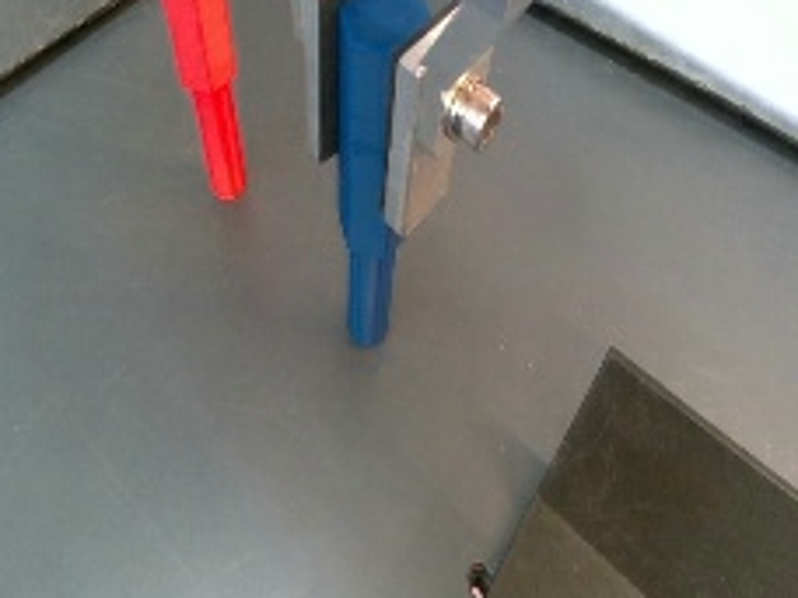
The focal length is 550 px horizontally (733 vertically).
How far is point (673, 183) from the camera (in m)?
0.23
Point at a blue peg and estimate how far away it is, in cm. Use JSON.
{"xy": [369, 155], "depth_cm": 14.1}
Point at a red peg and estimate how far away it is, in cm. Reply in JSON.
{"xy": [194, 22], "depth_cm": 17.8}
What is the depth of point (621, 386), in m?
0.15
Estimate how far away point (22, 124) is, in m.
0.26
